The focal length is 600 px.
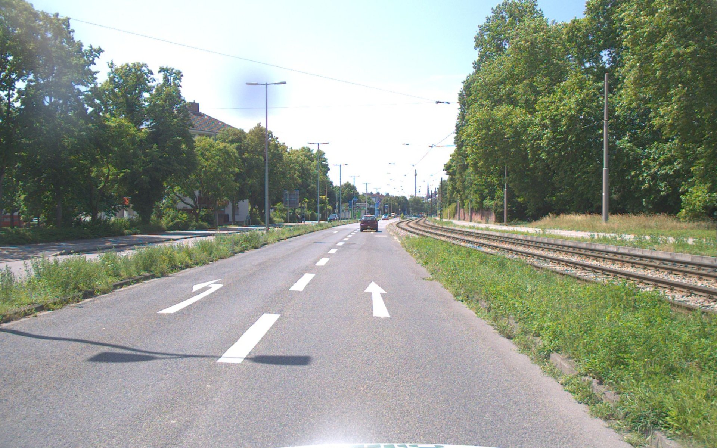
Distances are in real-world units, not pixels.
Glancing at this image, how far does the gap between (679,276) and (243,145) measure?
70.6 m

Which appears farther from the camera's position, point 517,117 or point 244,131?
point 244,131

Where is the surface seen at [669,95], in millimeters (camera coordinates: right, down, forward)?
(19021, -7398, 37580)

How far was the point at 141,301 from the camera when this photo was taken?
10692mm

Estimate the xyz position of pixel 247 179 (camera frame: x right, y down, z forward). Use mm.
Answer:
(-15337, -5156, 79059)

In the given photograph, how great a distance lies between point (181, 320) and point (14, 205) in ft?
92.9

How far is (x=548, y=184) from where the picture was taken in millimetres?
64049

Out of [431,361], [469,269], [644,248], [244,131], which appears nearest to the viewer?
[431,361]

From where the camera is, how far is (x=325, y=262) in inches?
777

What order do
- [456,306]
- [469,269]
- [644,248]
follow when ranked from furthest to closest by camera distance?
[644,248] > [469,269] > [456,306]

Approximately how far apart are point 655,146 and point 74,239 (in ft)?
142

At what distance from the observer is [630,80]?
3522 centimetres

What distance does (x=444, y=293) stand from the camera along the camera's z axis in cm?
1237

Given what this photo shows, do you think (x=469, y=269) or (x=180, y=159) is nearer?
(x=469, y=269)

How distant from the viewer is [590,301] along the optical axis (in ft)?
26.8

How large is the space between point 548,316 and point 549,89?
52.1 meters

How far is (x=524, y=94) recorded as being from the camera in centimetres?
5917

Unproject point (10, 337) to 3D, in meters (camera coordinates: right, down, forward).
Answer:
(-4.40, 1.39, 7.50)

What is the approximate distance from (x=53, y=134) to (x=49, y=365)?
108 ft

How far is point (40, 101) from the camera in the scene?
3227 cm

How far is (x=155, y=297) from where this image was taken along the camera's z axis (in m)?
11.2

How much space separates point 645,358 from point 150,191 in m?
49.4
